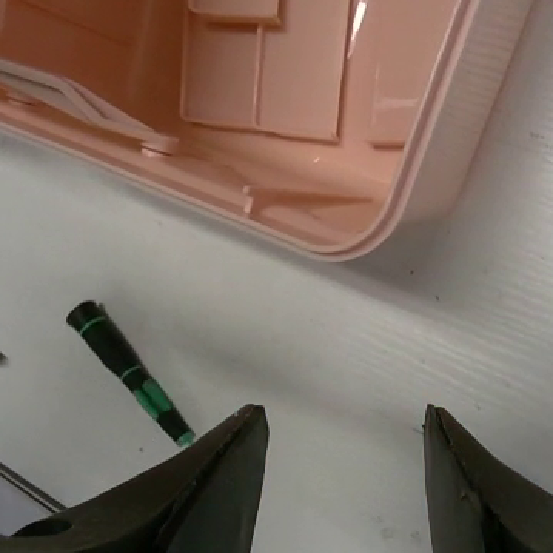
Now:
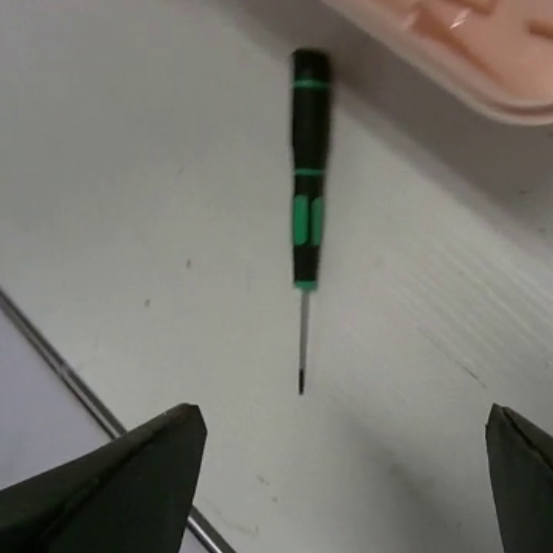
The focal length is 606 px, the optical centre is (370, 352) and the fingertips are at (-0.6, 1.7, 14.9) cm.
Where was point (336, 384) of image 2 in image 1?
[315, 476]
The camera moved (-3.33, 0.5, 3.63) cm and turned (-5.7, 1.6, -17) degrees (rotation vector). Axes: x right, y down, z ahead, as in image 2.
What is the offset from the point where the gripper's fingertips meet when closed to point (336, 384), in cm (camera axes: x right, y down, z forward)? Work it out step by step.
In image 1: (315, 476)
Lens distortion: small
With the camera's turn undone = (315, 476) rotated by (5.7, -1.6, 17) degrees = (274, 392)
Shift in x = 274 - 336 = -62 px
Pixels from centre = 274 - 370 = -96 px
Depth = (focal length · move right - pixels from centre · move ahead) / shift = (606 · (-3.33) - (-96) · 3.63) / (-62) = (-2017.98 - (-348.48)) / (-62) = -1669.5 / (-62) = 26.9 cm
Right of the camera = (x - centre x) · depth / focal length = (336 - 370) · 26.9 / 606 = -1.5 cm
Down from the camera = (y - centre y) · depth / focal length = (384 - 352) · 26.9 / 606 = 1.4 cm
Offset = (right, down, depth) - fingertips = (-1.5, 1.4, 26.9) - (-0.6, 1.7, 14.9) = (-0.9, -0.3, 12.0) cm
Is that point where the fingertips would close? no
